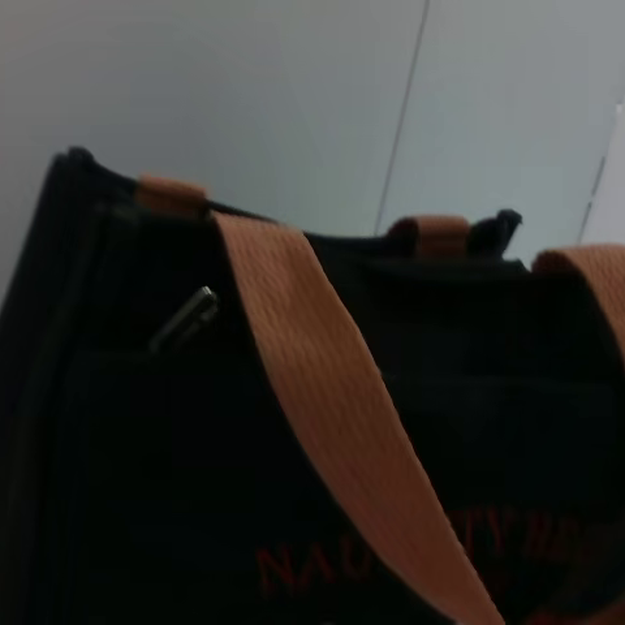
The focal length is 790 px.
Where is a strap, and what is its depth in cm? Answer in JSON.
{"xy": [320, 378], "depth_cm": 20.7}
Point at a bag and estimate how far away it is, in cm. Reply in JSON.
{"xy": [164, 494], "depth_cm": 21.0}
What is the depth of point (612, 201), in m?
0.918
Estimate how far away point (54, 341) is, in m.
0.204
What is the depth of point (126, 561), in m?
0.212
